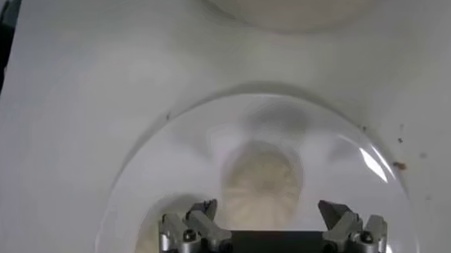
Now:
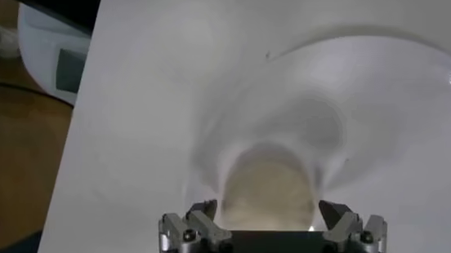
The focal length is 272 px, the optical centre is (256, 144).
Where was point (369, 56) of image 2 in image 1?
[250, 110]
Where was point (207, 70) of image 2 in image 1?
[112, 137]
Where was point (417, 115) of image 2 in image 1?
[299, 152]
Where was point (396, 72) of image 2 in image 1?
[275, 120]
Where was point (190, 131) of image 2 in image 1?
[102, 195]
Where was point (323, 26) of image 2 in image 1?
[213, 87]
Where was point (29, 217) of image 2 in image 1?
out of view
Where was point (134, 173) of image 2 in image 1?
[47, 245]
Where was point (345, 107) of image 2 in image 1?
[238, 154]
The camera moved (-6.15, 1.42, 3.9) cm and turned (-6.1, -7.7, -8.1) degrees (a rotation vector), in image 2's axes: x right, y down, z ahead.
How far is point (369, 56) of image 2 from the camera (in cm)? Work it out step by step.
In image 1: (250, 110)
Lens distortion: small
With the camera's turn undone = (250, 110) rotated by (6.1, 7.7, 8.1) degrees = (294, 82)
Shift in x = 294 - 369 = -75 px
Pixels from centre = 294 - 256 = 38 px
Depth = (focal length * move right - pixels from centre * move ahead) / shift = (272 * (-6.15) - 38 * 3.9) / (-75) = (-1672.8 - 148.2) / (-75) = -1821 / (-75) = 24.3 cm
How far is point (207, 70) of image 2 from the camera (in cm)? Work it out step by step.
In image 1: (112, 137)
Lens distortion: small
With the camera's turn undone = (112, 137) rotated by (6.1, 7.7, 8.1) degrees = (159, 92)
Shift in x = 159 - 207 = -48 px
Pixels from centre = 159 - 256 = -97 px
Depth = (focal length * move right - pixels from centre * move ahead) / shift = (272 * (-6.15) - (-97) * 3.9) / (-48) = (-1672.8 - (-378.3)) / (-48) = -1294.5 / (-48) = 27.0 cm
